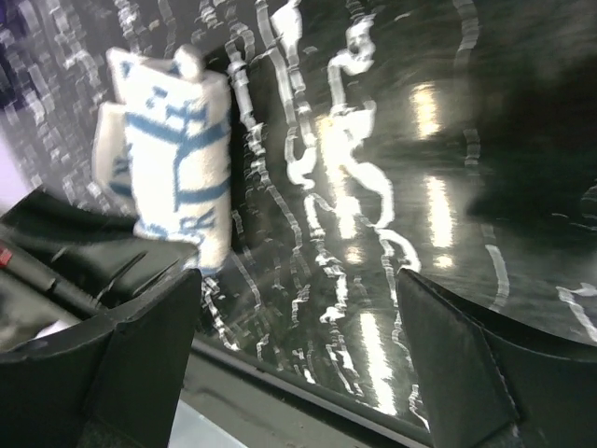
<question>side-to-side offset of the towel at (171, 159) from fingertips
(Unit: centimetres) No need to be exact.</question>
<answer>8 centimetres to the left to line up with the towel at (171, 159).</answer>
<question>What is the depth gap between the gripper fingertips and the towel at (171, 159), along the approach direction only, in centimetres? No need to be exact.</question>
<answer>The towel at (171, 159): 9 centimetres.</answer>
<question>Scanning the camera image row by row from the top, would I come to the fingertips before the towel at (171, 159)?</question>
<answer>No.</answer>
